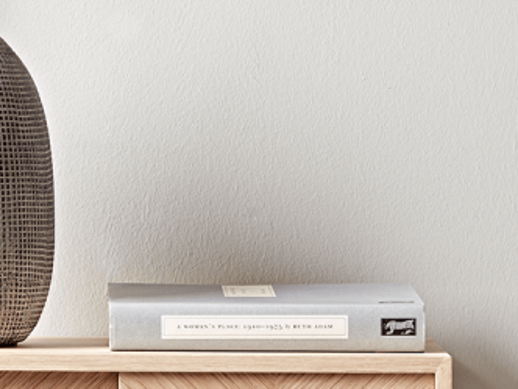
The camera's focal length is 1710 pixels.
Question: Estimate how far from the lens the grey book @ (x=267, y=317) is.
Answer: roughly 53.6 inches

